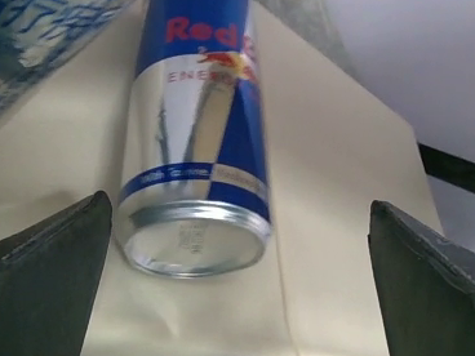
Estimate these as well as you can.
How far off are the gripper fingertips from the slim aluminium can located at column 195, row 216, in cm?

1.3

